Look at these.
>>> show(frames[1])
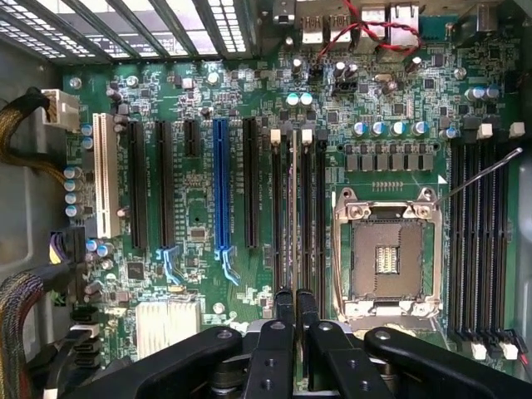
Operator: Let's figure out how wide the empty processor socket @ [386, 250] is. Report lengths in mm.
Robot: 48
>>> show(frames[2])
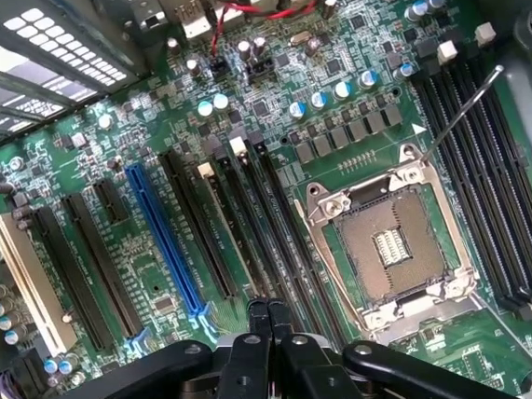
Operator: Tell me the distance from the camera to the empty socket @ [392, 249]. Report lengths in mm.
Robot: 209
